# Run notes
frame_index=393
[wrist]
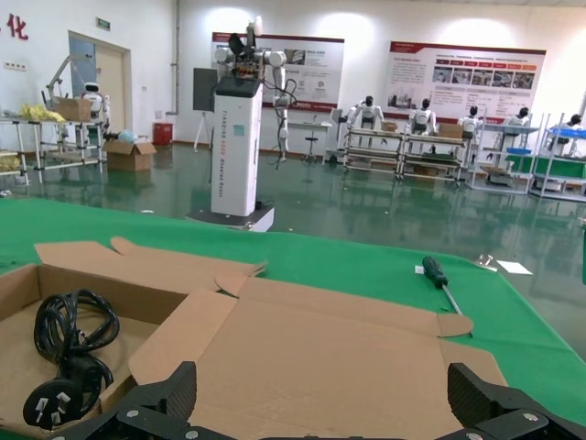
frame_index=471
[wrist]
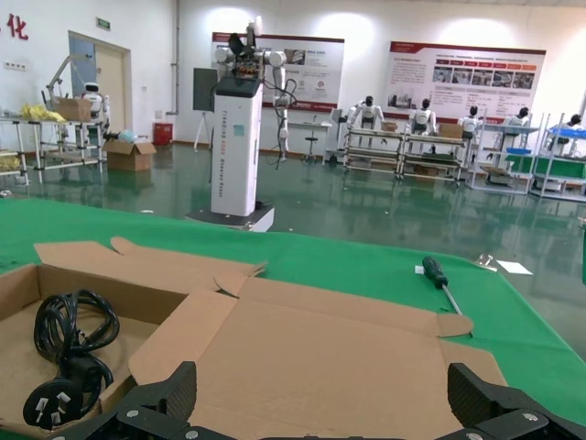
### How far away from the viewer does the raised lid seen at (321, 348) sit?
1.2 ft

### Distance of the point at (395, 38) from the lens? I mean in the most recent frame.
20.6 ft

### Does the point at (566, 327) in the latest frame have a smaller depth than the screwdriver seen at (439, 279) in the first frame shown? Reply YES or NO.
NO

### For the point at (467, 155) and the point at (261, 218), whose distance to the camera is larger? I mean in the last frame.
the point at (467, 155)

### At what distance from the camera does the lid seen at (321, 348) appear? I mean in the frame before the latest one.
1.2 ft

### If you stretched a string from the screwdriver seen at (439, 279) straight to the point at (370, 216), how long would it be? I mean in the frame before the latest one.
11.1 ft

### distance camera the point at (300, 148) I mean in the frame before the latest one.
23.0 ft

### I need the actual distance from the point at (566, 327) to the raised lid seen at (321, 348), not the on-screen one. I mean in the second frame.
7.9 ft

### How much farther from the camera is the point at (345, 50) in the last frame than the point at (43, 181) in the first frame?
7.5 ft

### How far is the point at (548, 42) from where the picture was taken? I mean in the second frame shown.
19.1 ft

